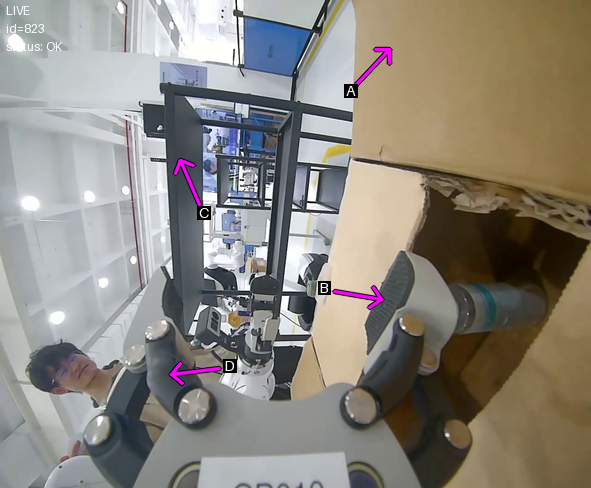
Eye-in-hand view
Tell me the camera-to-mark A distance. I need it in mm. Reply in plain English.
Mark A is at a depth of 124mm.
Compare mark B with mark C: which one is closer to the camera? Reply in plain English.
Of mark B and mark C, the shallower in depth is mark B.
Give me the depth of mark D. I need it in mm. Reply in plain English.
In this image, the depth of mark D is roughly 65mm.
